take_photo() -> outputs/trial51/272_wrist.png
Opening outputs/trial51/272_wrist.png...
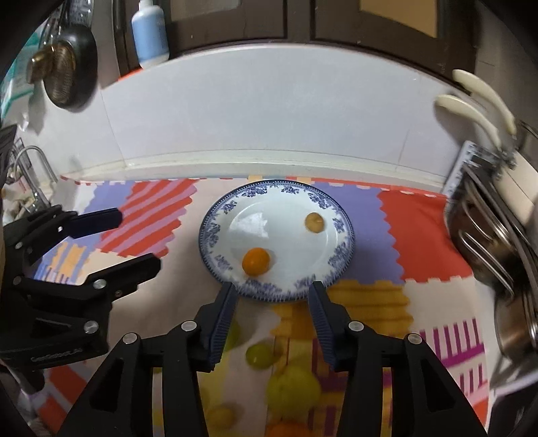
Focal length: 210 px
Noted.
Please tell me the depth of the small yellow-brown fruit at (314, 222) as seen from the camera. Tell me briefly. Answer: About 11.5 inches.
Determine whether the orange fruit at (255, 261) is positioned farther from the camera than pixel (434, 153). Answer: no
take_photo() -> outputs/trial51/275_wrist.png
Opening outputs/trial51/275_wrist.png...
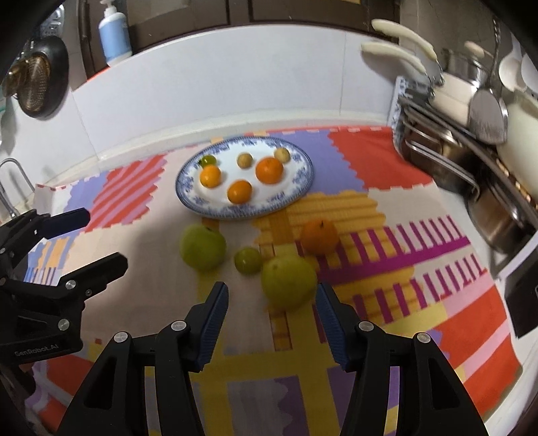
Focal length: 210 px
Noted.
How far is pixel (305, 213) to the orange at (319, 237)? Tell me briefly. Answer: Straight line: 2.7 inches.
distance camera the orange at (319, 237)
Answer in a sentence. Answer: I'd say 8.1 inches.
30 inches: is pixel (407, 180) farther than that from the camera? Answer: no
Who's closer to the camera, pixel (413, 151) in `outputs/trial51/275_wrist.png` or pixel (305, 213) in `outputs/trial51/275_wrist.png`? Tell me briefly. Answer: pixel (305, 213) in `outputs/trial51/275_wrist.png`
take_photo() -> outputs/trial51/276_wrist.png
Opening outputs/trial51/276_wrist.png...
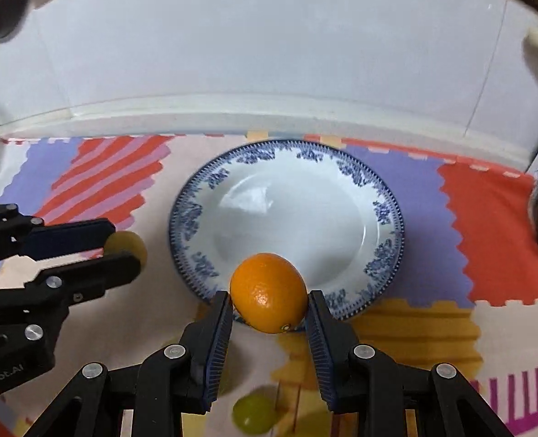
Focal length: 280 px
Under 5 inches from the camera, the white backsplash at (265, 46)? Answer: no
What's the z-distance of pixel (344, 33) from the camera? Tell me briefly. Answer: Roughly 9.3 inches from the viewpoint.
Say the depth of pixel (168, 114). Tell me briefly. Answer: Looks like 13.1 inches.
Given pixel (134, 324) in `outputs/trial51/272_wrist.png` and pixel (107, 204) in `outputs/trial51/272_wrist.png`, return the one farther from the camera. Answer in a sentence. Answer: Pixel (107, 204) in `outputs/trial51/272_wrist.png` is the farther one.
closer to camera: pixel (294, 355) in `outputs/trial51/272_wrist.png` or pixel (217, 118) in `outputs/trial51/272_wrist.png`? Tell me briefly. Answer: Closer: pixel (294, 355) in `outputs/trial51/272_wrist.png`
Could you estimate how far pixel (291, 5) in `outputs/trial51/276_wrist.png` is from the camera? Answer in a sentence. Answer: That's 8.7 inches.
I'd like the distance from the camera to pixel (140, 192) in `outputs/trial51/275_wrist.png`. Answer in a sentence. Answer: That's 12.5 inches.
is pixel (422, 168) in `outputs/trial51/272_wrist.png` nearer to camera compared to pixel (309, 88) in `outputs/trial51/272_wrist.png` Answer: no
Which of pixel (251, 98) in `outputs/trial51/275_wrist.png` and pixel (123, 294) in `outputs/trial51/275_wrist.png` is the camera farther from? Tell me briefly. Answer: Pixel (251, 98) in `outputs/trial51/275_wrist.png`.
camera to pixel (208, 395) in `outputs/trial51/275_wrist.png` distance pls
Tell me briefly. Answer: 5.3 inches.
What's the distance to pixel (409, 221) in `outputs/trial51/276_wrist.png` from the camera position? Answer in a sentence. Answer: Pixel (409, 221) in `outputs/trial51/276_wrist.png` sits about 10.3 inches away.
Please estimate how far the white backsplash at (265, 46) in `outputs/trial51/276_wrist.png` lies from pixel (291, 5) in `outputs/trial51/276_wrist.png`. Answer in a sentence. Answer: It's about 2.2 inches.
